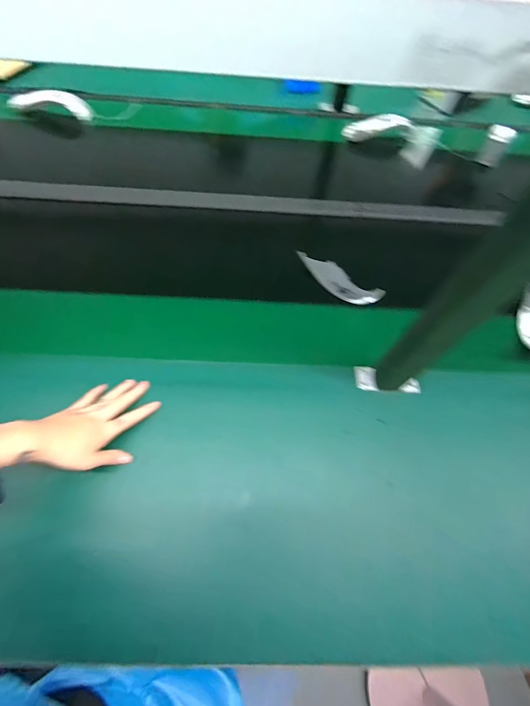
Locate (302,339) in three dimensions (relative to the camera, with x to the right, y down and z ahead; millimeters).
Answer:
(77, -28, 646)

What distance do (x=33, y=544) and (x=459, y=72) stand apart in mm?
764

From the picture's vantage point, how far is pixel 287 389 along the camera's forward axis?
25.15 inches

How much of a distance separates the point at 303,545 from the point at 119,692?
1.054ft

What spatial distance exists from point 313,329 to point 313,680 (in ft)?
4.110

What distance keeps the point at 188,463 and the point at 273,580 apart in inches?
10.33

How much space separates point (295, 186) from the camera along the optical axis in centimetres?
156.3

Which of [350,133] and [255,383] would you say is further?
[350,133]

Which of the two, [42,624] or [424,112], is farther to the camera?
[424,112]

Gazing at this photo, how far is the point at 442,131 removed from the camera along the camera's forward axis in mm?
1029

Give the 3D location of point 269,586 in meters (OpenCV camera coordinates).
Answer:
(0.008, 0.416, 0.555)

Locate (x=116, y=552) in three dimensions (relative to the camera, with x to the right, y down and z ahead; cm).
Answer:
(-27.2, 36.5, 57.1)

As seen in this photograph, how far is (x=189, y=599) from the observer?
1.884 feet

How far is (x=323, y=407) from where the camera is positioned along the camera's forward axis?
59.2 cm

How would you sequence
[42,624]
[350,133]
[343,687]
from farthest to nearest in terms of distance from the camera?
[343,687] → [350,133] → [42,624]

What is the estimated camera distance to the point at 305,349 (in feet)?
2.106

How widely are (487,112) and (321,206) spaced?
2.265 ft

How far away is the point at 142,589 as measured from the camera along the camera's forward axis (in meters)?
0.570

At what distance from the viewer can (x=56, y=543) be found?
533 mm

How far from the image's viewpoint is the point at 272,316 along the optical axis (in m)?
0.667

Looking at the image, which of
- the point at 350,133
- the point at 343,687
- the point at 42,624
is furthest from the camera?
the point at 343,687

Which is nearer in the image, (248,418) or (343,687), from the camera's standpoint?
(248,418)

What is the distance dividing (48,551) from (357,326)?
66.6 centimetres
